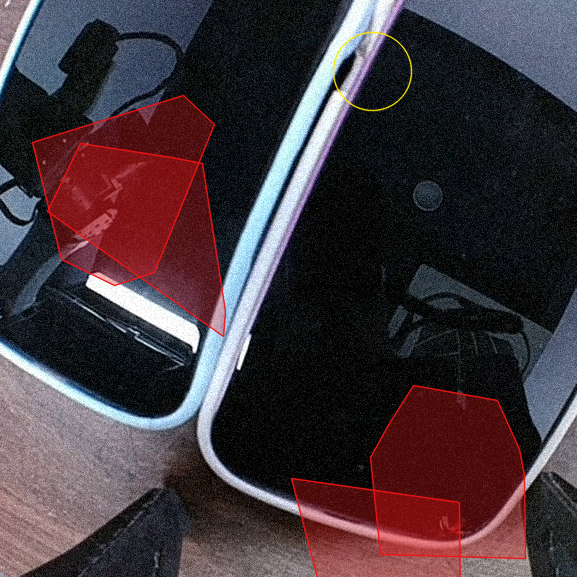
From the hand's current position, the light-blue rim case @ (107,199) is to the left.
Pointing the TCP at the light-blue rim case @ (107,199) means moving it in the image up.
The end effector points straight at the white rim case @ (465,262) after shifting 2 centimetres right and 6 centimetres up.
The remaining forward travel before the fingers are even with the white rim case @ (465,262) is 2 centimetres.
